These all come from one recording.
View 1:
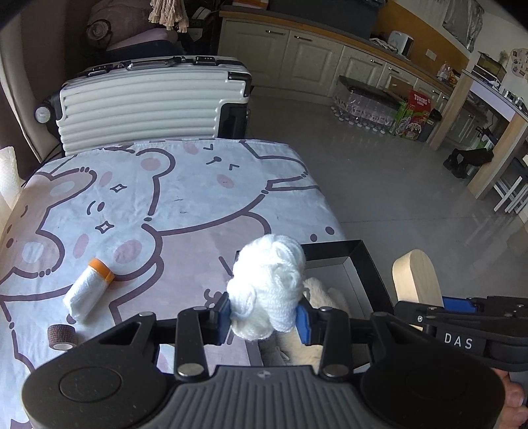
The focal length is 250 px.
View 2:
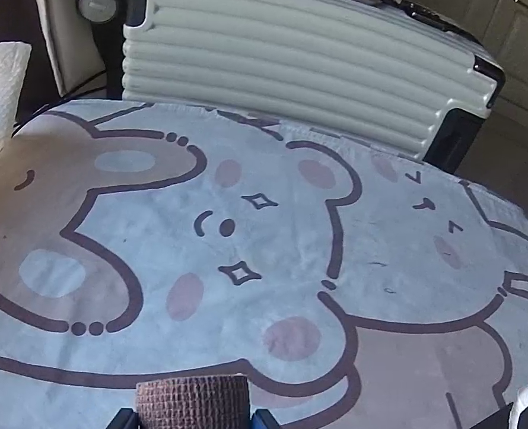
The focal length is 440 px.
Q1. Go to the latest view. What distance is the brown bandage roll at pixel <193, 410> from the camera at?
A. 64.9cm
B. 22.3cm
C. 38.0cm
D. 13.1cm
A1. D

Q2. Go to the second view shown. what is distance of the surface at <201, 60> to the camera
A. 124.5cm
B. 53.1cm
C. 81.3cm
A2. B

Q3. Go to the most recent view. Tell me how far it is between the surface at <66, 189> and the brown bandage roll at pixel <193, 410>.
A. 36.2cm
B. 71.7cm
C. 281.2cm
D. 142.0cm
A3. A

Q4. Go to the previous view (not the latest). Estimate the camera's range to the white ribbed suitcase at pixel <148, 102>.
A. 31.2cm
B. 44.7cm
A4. B

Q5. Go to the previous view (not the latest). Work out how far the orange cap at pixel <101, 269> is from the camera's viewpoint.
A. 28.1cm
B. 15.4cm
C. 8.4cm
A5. A

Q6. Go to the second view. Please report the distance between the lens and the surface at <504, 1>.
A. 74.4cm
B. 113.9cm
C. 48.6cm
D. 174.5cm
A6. B

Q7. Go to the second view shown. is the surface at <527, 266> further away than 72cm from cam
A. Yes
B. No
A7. B

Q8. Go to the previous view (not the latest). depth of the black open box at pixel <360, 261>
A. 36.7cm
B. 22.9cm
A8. A

